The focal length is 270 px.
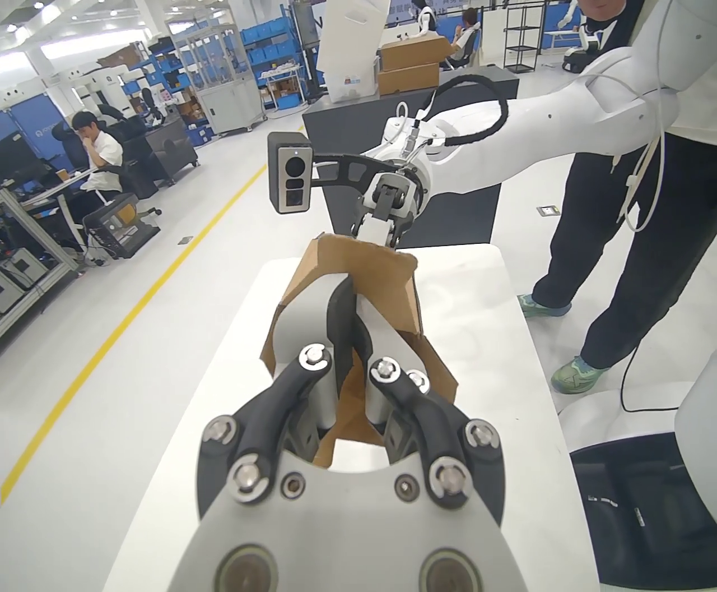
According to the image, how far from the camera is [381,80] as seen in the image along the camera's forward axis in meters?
0.902

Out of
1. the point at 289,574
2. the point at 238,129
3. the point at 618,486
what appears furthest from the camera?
the point at 238,129

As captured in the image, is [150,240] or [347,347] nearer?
[347,347]

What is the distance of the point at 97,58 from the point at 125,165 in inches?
163.97

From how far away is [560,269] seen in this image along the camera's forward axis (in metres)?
0.981

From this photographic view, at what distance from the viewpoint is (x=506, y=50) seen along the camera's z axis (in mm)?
4494

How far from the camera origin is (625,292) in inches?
28.05

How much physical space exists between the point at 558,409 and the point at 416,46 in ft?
4.420

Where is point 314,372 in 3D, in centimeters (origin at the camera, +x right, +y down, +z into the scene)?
(-1.1, 2.2, 8.3)

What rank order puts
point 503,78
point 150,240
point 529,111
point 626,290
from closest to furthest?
point 529,111, point 626,290, point 503,78, point 150,240

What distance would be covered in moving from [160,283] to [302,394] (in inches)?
93.78

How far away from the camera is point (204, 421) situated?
1.490ft

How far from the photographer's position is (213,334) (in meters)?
1.511

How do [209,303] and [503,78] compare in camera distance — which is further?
[209,303]

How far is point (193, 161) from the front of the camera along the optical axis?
156.12 inches

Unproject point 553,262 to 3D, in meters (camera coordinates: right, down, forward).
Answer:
(0.788, -0.143, 1.007)

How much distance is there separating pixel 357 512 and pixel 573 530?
39.2 cm

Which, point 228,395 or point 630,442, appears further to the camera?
point 630,442

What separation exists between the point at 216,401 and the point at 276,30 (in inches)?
255.91

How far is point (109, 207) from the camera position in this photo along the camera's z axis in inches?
88.89

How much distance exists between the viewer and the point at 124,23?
4401 mm

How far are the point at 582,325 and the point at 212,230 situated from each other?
8.956 feet

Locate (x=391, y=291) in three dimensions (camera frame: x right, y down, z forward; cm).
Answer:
(2.2, -0.4, 13.9)
